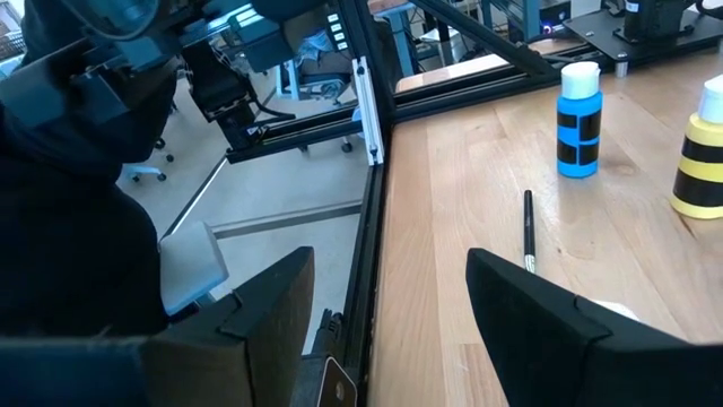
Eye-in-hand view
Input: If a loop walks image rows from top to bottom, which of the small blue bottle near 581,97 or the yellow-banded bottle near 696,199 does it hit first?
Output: The small blue bottle.
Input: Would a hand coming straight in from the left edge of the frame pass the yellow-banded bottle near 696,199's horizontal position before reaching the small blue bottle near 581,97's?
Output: No.
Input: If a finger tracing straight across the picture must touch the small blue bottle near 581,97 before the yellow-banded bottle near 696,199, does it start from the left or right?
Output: Left.
